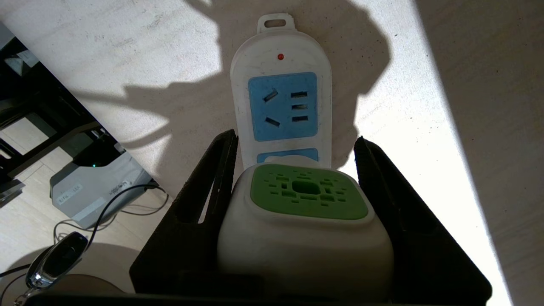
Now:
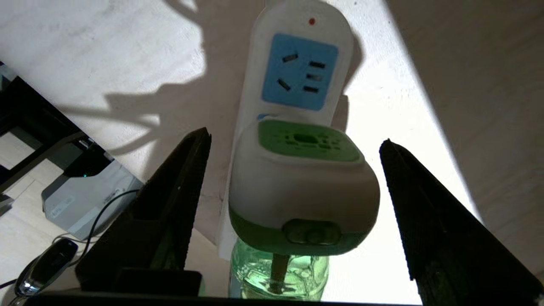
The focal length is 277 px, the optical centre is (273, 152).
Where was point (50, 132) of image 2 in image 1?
[64, 120]
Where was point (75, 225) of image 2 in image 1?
[81, 213]
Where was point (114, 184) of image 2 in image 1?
[122, 176]
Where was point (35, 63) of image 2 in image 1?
[76, 69]
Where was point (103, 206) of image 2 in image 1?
[111, 197]
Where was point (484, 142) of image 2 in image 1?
[508, 178]
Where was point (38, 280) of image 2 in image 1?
[48, 272]
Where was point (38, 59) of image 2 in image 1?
[79, 66]
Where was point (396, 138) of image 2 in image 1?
[421, 167]
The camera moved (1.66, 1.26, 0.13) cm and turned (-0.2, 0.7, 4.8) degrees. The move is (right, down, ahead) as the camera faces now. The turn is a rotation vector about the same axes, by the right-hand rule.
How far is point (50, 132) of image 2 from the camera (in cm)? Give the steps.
In image 1: (64, 120)
Lens distortion: small
Corrected for the turn = (64, 120) rotated by (0.2, -0.7, -4.8) degrees = (57, 137)
Disparity in x = 57 - 50 = 7 px, too small to triangulate
Depth by eye ≈ 70.2 cm
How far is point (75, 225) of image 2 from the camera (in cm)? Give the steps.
In image 1: (81, 213)
Lens distortion: small
Corrected for the turn = (81, 213) rotated by (0.2, -0.7, -4.8) degrees = (82, 229)
Disparity in x = 82 - 75 = 7 px, too small to triangulate
Depth by eye ≈ 85.5 cm
